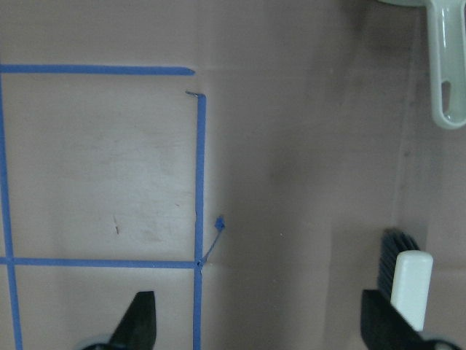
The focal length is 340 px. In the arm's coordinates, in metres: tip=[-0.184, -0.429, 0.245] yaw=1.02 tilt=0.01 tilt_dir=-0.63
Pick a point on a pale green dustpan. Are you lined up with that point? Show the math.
Pale green dustpan: at (445, 14)
Spot straight below the gripper: (246, 198)
Offset right in the image: about 0.187 m
Offset up in the image: about 0.184 m
Image right, in the arm's axes = (cos(yaw), sin(yaw)) = (cos(1.02), sin(1.02)) = (0.523, 0.852)
Image up, in the arm's axes = (-sin(yaw), cos(yaw)) = (-0.852, 0.523)
Move = offset right * image right + offset up * image up = 0.187 * (0.523, 0.852) + 0.184 * (-0.852, 0.523) = (-0.059, 0.256) m
Goal = tip + move = (-0.184, -0.429) + (-0.059, 0.256) = (-0.243, -0.173) m
Length of the move = sqrt((-0.059)^2 + 0.256^2) = 0.263 m
Lined up (within 0.02 m)? 0.263 >= 0.02, so no
